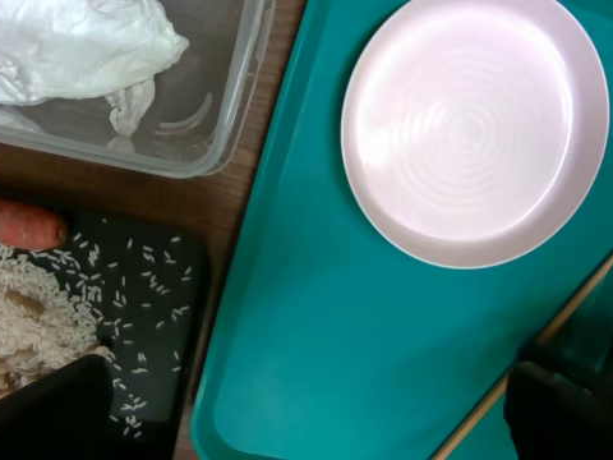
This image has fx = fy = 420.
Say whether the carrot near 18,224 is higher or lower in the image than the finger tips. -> higher
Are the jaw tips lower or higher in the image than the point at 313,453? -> higher
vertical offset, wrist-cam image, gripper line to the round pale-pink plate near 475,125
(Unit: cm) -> up 1.1 centimetres
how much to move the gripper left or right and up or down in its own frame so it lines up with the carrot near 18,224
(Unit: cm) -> left 17.3 centimetres, down 3.1 centimetres
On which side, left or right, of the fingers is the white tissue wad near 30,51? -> left
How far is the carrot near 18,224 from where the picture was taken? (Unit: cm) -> about 24.4 centimetres
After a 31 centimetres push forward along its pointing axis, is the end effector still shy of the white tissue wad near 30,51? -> no
